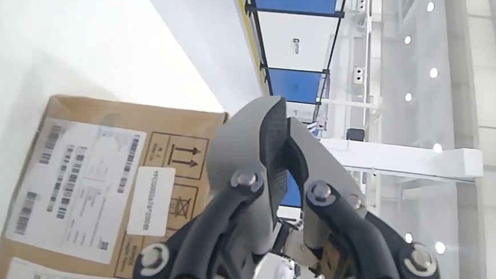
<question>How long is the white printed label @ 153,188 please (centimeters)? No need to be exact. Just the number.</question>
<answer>5</answer>
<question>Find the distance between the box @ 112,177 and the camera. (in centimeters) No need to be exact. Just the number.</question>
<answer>21</answer>
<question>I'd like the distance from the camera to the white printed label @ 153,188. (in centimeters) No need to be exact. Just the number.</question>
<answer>21</answer>
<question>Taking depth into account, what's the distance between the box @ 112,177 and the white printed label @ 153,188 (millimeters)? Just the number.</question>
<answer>36</answer>
